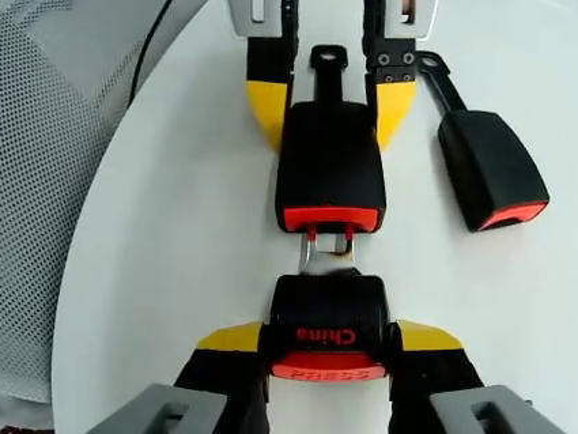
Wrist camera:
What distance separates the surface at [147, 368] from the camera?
12.5 cm.
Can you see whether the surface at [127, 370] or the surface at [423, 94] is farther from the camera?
The surface at [423, 94].
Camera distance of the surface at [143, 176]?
17.2 cm.
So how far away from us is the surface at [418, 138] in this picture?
16.9 cm.
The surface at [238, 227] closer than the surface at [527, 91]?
Yes.
